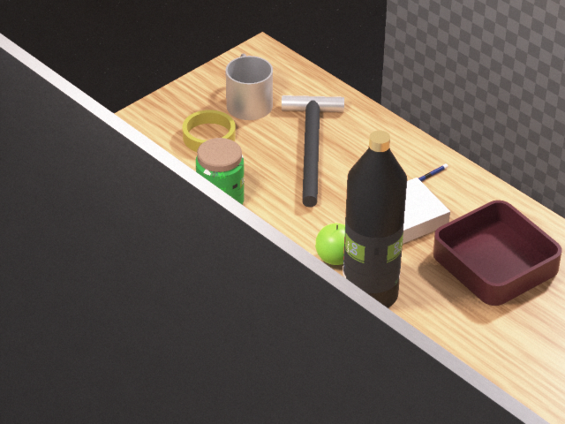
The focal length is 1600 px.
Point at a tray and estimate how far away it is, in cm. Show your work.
Position in the image: (496, 252)
Endpoints: (458, 217), (535, 285)
Apparent size = √((535 - 458)² + (285 - 217)²) = 103 px
Actual size ≈ 16.8 cm
Distance = focal length · actual size / apparent size = 1600 · 16.8 / 103 = 261.0 cm
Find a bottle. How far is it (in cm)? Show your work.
Position in the image: (375, 221)
Endpoints: (345, 216), (404, 220)
Apparent size = √((404 - 345)² + (220 - 216)²) = 59 px
Actual size ≈ 8.7 cm
Distance = focal length · actual size / apparent size = 1600 · 8.7 / 59 = 235.9 cm
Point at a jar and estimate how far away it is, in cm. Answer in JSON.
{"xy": [222, 166], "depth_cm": 256.2}
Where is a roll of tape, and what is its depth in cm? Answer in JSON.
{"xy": [207, 119], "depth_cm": 280.6}
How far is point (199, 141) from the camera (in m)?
2.736
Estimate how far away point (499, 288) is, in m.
2.458
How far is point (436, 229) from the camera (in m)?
2.608
